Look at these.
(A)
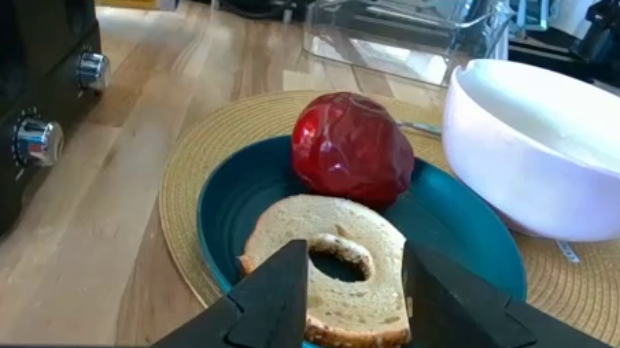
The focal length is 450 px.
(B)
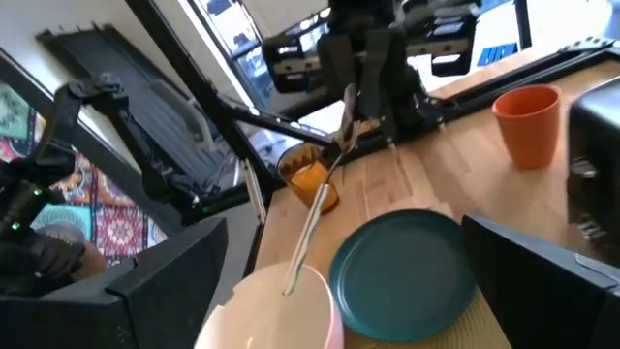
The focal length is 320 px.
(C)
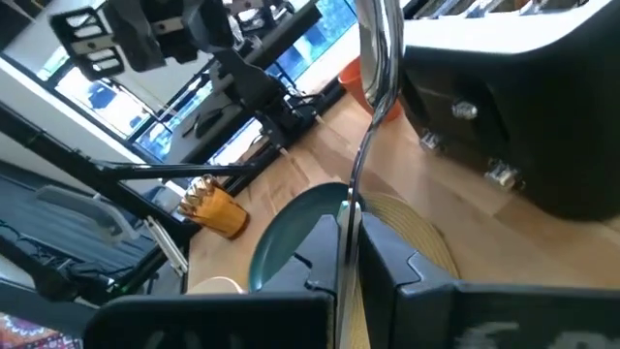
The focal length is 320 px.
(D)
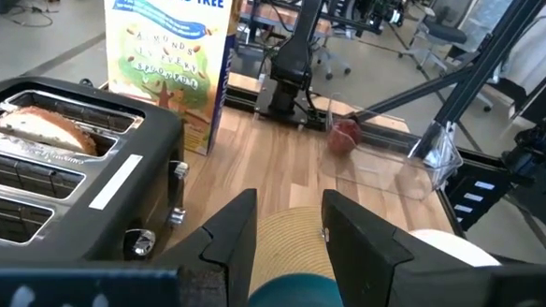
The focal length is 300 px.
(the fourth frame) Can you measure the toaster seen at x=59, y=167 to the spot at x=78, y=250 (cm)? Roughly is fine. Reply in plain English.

Best guess: 11 cm.

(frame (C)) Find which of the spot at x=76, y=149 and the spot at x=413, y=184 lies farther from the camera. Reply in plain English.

It's the spot at x=76, y=149.

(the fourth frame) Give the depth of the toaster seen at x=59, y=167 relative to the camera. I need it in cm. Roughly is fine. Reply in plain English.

It's about 28 cm away.

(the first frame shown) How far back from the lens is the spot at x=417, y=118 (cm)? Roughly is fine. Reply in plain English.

It's 47 cm away.

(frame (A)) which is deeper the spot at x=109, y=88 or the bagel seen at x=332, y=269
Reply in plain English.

The spot at x=109, y=88 is deeper.

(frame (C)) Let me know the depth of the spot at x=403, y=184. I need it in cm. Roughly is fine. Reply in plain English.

About 42 cm.

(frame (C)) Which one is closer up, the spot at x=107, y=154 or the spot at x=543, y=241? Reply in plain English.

That's the spot at x=543, y=241.

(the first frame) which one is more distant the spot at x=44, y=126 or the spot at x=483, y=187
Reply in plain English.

the spot at x=483, y=187

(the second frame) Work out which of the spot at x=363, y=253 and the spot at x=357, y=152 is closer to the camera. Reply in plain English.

The closer one is the spot at x=363, y=253.

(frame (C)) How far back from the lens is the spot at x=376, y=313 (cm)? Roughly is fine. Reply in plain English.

About 7 cm.

